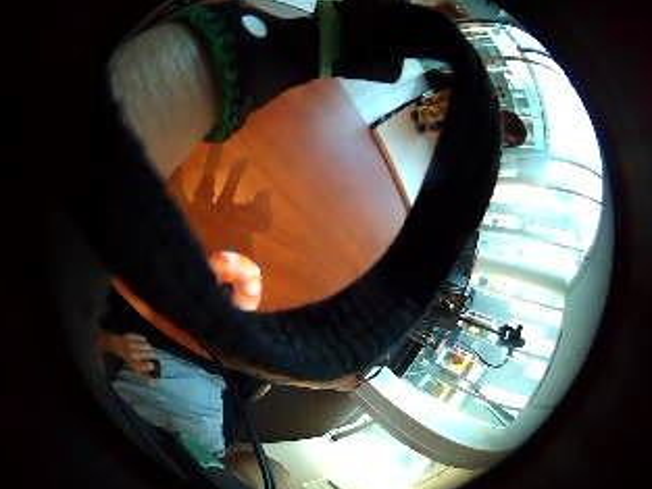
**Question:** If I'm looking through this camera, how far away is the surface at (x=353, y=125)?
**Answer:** 11.9 inches

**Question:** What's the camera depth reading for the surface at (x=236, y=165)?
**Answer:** 8.2 inches

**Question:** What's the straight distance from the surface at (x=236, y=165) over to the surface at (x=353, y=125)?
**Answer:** 10.7 inches

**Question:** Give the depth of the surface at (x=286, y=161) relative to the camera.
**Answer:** 9.8 inches

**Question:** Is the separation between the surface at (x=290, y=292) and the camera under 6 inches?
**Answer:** no

